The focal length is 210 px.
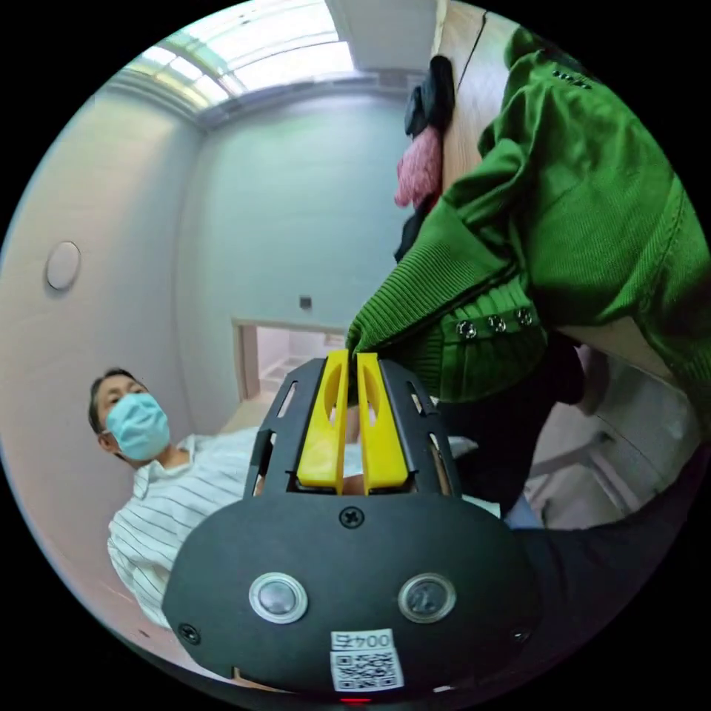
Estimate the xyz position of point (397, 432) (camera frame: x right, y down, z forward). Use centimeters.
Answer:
(1.5, 2.6, 7.4)

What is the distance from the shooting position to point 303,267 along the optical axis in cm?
180.7

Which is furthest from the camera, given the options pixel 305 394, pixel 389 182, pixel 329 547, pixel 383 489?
pixel 389 182

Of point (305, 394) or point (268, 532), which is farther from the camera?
point (305, 394)

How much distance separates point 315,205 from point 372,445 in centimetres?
217.9

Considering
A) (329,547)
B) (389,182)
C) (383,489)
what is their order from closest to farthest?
(329,547)
(383,489)
(389,182)

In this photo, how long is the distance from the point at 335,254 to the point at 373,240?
36.0 centimetres

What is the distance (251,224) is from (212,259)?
0.69 metres

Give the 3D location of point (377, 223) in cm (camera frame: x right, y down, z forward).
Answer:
(16.6, -121.0, 157.0)

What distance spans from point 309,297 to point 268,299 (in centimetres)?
47.4

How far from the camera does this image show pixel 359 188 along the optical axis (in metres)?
1.49

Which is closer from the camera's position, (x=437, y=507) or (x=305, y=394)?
(x=437, y=507)

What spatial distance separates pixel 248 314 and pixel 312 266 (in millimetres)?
922

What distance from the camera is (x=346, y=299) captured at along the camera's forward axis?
1.82m

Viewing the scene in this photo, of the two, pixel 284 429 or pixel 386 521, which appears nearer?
pixel 386 521

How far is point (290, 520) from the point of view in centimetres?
4.3

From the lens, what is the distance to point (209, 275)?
6.608ft

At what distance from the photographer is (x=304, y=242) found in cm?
173.2

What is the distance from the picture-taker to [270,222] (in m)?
1.72

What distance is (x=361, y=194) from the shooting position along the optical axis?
1506 mm

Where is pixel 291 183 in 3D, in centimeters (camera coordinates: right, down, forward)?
(-67.0, -178.9, 155.4)

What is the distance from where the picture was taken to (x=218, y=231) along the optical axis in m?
1.84

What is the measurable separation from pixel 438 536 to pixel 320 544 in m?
0.03
